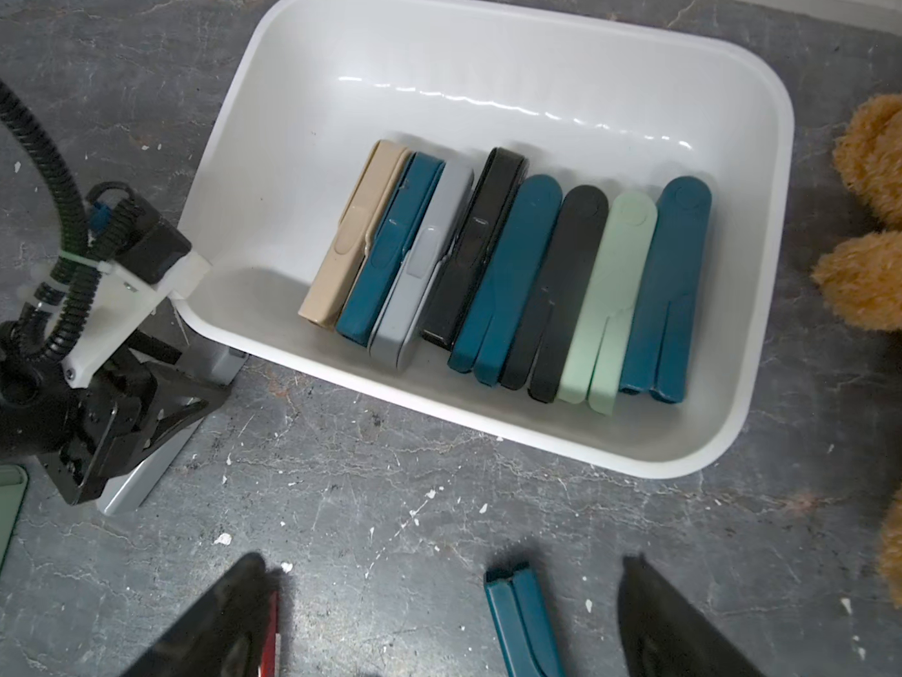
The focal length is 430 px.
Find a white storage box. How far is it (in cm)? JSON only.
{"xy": [624, 107], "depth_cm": 30.7}
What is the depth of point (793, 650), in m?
0.26
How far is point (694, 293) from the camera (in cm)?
27.5
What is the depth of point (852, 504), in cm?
27.3
